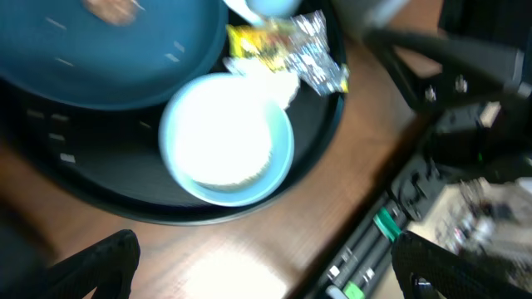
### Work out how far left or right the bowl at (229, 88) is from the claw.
left by 3.6 cm

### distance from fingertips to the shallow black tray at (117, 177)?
about 20.9 cm

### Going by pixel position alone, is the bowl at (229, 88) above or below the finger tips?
above

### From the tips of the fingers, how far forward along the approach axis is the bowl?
about 18.8 cm

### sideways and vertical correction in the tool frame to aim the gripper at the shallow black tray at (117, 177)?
left by 14.0 cm, then down by 6.1 cm

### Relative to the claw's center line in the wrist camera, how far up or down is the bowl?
up by 1.1 cm

